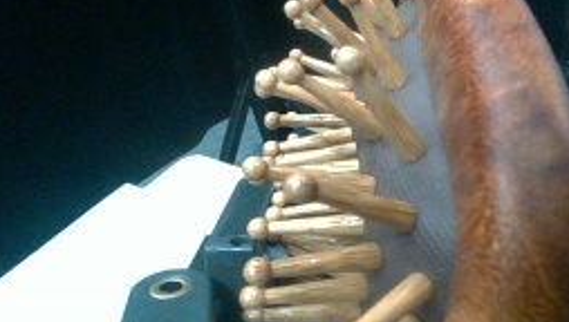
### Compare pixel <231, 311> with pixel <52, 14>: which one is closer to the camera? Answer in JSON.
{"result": "pixel <231, 311>"}

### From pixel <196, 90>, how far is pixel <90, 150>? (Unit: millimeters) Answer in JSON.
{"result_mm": 367}

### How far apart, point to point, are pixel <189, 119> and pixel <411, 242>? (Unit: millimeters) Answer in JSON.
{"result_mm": 1424}

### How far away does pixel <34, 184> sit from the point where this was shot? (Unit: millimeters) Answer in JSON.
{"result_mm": 1138}

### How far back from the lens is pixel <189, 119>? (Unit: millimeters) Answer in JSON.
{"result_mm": 1467}

